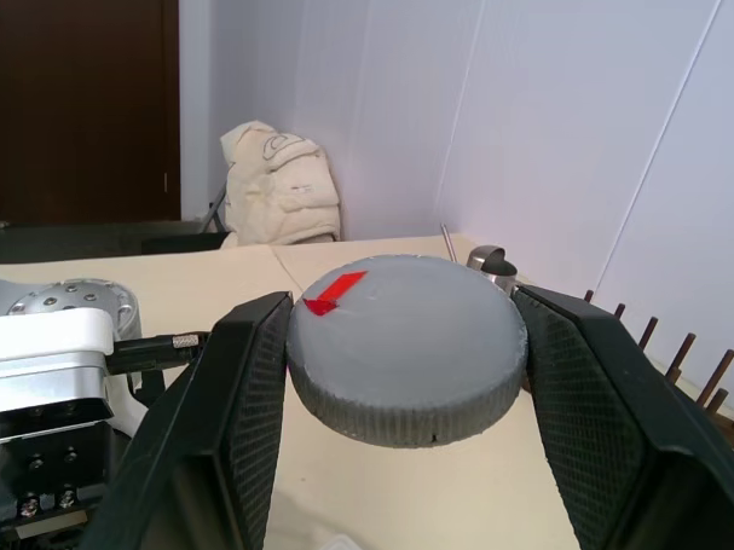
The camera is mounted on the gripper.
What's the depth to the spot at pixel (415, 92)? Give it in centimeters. About 93.9 cm from the camera.
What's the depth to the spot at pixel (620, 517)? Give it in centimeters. About 6.2 cm from the camera.
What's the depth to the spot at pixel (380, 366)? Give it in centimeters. About 8.5 cm from the camera.
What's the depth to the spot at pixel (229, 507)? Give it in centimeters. About 6.3 cm from the camera.
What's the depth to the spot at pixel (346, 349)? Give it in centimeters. About 8.9 cm from the camera.
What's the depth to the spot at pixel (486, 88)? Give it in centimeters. About 79.4 cm from the camera.
